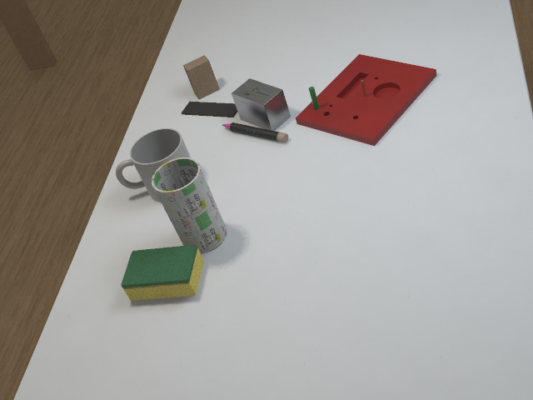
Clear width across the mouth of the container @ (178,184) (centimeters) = 6.1
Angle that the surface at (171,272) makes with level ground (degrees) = 0
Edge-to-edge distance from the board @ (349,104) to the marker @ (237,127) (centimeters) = 3.5
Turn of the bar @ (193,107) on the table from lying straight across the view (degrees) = 24
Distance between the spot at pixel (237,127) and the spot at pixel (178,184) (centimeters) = 21.2
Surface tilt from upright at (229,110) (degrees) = 90
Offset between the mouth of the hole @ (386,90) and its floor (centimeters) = 0.9
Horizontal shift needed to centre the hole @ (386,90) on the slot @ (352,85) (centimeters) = 6.1
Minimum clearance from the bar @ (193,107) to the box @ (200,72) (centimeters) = 1.0
